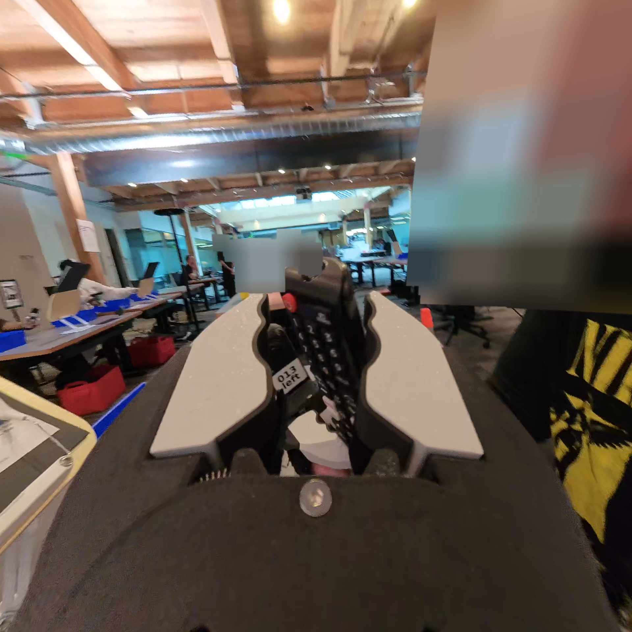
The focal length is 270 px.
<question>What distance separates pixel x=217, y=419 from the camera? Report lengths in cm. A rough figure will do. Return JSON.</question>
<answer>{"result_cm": 7}</answer>
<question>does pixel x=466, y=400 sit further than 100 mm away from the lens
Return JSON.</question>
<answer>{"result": false}</answer>
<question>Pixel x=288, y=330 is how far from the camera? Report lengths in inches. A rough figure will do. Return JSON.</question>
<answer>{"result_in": 14}</answer>
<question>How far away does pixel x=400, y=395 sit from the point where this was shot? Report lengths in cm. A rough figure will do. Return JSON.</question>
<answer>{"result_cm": 7}</answer>
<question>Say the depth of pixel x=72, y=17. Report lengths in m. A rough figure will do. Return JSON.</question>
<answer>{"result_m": 2.27}</answer>
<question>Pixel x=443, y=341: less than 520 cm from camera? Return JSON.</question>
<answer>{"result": true}</answer>
